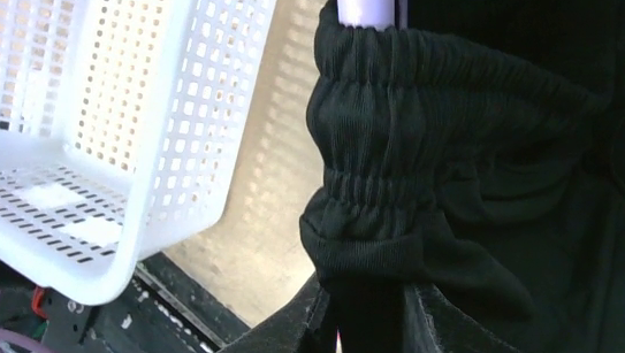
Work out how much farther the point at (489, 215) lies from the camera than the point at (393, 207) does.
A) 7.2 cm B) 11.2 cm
A
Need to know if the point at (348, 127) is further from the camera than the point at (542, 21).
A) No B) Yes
A
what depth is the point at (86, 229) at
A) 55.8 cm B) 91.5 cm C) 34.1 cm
C
